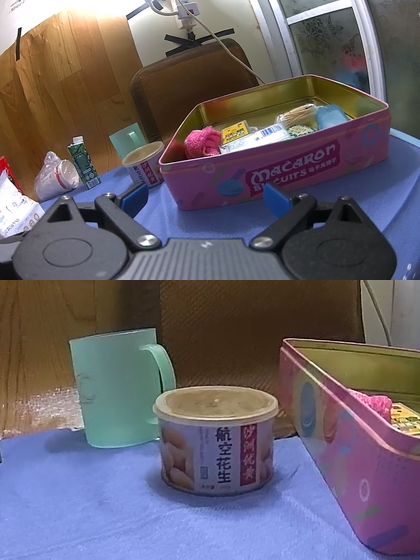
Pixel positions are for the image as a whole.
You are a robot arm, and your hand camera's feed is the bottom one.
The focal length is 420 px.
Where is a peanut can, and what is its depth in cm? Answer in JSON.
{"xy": [216, 439], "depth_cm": 25.5}
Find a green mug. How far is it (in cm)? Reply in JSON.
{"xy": [120, 385], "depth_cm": 33.4}
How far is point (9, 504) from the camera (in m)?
0.26
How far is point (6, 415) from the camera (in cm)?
41.9
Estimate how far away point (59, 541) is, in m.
0.22
